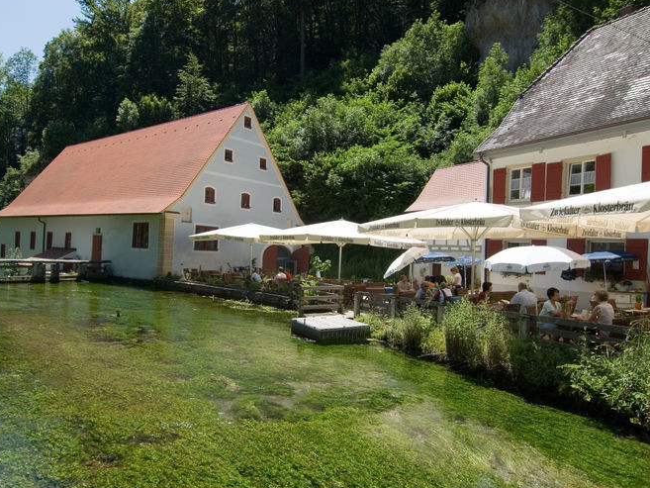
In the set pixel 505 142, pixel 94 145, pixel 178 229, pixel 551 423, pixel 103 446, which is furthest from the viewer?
pixel 94 145

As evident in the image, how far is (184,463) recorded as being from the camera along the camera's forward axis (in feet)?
17.3

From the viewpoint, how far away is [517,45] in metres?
40.7

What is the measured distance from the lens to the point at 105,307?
55.0 feet

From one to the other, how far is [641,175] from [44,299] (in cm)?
1923

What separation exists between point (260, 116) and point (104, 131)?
62.0ft

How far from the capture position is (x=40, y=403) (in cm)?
682

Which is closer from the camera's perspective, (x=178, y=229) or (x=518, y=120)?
(x=518, y=120)

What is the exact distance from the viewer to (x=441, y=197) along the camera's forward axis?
26.6 m

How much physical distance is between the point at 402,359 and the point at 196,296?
515 inches

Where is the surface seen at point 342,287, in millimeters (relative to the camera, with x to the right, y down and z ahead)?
(536, 1311, 15793)

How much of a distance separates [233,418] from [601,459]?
4.28 m

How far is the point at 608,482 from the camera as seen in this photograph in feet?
17.5

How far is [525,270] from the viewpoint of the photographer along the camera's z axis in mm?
10681

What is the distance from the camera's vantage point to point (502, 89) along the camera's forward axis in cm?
3278

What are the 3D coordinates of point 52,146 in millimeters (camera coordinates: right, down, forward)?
(-26949, -9606, 51435)

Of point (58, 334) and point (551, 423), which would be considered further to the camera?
point (58, 334)

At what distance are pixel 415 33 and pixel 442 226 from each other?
3996cm

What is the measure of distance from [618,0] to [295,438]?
31968mm

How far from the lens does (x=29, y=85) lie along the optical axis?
7070cm

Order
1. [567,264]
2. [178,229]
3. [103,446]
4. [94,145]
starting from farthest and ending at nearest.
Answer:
1. [94,145]
2. [178,229]
3. [567,264]
4. [103,446]

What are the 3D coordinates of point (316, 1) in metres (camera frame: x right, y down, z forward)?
(-1.00, -27.14, 58.36)

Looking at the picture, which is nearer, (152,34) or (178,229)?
(178,229)
